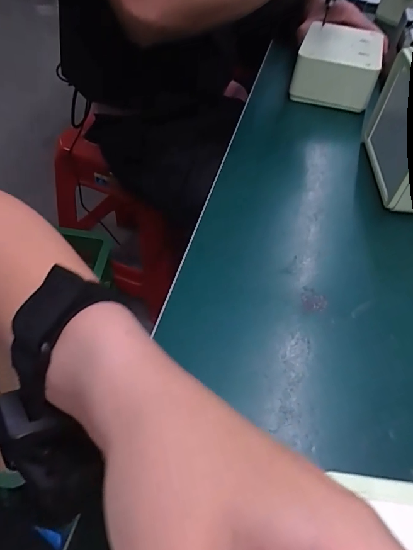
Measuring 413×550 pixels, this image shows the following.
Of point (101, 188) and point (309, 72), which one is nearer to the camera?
point (309, 72)

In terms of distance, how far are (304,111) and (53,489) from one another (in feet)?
1.691

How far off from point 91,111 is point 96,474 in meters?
0.722

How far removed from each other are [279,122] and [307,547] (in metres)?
0.524

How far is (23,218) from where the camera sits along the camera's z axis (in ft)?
0.775

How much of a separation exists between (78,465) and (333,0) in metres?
0.650

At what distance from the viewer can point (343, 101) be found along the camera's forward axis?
0.499 m

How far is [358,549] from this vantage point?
0.330ft

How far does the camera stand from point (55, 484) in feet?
0.546

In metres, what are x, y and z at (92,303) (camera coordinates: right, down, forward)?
(-0.048, 0.012, 0.162)

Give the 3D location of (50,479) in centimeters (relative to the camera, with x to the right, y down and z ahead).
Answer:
(-6.8, 8.9, 16.7)

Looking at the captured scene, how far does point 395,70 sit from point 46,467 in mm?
477

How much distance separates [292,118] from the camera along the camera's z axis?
1.729 ft

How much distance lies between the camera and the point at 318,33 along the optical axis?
0.562 meters

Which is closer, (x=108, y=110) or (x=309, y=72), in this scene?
(x=309, y=72)

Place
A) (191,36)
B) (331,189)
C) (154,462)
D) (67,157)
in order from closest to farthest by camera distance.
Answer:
(154,462)
(191,36)
(331,189)
(67,157)

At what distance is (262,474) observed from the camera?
11.0cm

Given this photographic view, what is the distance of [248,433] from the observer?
120mm

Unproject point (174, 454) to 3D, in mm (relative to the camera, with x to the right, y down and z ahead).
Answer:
(-9, 51, 109)

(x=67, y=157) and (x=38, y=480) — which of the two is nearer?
(x=38, y=480)

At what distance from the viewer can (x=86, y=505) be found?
0.551 feet

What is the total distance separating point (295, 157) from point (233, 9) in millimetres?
195

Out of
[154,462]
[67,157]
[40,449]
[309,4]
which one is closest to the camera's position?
[154,462]
